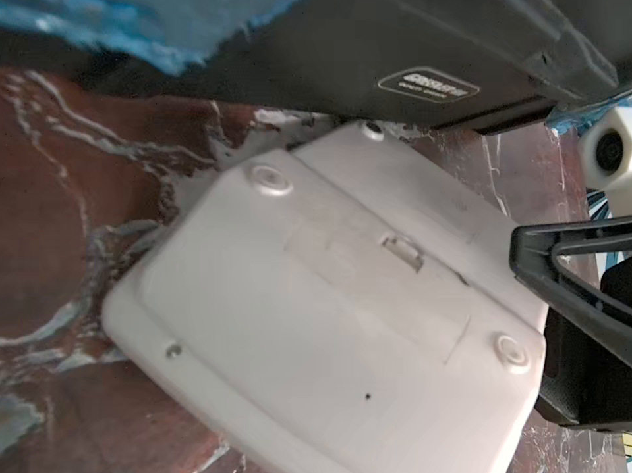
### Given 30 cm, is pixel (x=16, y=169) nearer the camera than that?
Yes

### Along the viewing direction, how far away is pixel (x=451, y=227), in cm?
17.3 cm

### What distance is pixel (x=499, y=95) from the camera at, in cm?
19.9 cm

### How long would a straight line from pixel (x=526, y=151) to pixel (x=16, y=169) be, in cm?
38.7 cm

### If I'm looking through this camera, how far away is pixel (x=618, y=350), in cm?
12.1 cm

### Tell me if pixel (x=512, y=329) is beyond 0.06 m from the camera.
Yes

